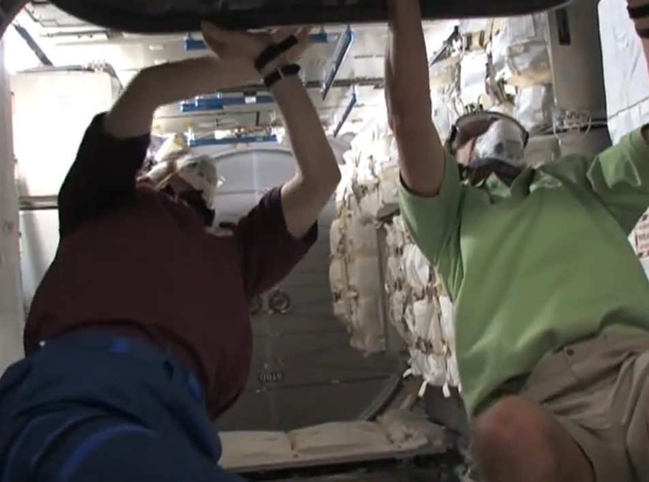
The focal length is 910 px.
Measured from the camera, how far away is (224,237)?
5.31 ft

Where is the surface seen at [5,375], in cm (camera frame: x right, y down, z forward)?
(-44, 19, 125)

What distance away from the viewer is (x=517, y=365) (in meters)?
1.54

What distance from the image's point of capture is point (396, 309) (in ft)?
13.7

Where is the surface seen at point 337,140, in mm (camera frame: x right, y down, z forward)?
(76, -608, 5520)

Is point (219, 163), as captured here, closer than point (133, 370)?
No

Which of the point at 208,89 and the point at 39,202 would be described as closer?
the point at 208,89

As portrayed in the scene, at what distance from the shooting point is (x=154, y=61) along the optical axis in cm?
389

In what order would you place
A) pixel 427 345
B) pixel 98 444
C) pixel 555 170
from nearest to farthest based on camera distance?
pixel 98 444 → pixel 555 170 → pixel 427 345

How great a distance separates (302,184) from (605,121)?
1.40 m

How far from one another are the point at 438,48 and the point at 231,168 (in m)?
1.94

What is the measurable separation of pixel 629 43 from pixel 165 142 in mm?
1797

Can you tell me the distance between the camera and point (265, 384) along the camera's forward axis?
527cm

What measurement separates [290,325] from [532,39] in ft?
9.75

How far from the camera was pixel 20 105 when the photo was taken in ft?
11.9

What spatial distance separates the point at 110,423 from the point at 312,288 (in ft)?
14.2

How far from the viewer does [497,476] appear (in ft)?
4.46

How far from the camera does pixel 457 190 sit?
5.66ft

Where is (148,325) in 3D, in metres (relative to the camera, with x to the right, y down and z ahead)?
(-0.26, 0.13, 1.35)

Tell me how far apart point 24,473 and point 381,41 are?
2.91 meters

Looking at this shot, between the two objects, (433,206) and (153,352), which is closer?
(153,352)

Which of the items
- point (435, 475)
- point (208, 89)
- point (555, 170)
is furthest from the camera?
point (435, 475)

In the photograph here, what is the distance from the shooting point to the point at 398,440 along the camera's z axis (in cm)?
433
